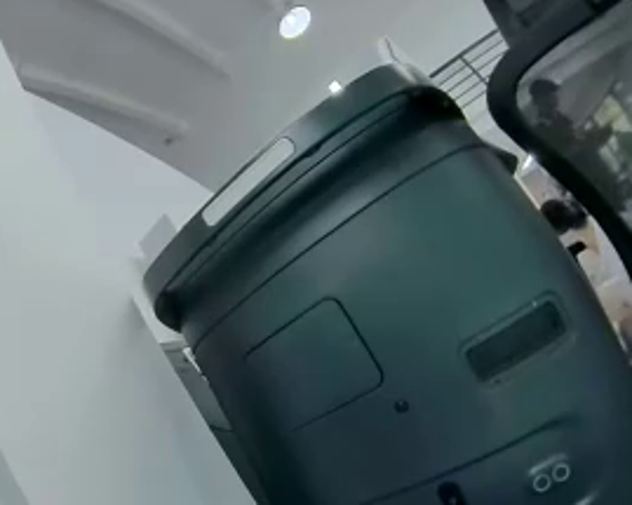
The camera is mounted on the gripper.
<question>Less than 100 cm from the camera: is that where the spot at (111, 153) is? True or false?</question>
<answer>False.</answer>
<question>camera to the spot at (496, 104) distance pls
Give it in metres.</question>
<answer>Around 0.530 m.</answer>
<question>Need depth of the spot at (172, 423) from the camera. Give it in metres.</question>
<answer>Around 0.352 m.</answer>
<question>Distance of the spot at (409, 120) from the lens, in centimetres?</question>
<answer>Around 44.4 cm.</answer>
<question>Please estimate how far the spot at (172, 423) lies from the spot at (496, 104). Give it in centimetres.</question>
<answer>Around 62.2 cm.</answer>
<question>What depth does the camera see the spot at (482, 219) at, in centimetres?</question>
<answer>Around 40.5 cm.</answer>
